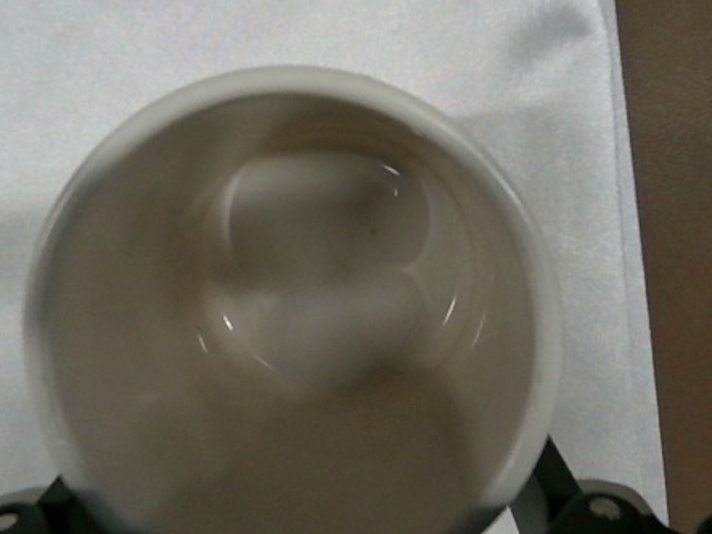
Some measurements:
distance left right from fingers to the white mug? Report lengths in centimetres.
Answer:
1.0 centimeters left.
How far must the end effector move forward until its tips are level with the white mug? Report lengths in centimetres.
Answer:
1.9 centimeters.
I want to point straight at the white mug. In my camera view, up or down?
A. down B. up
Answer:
B
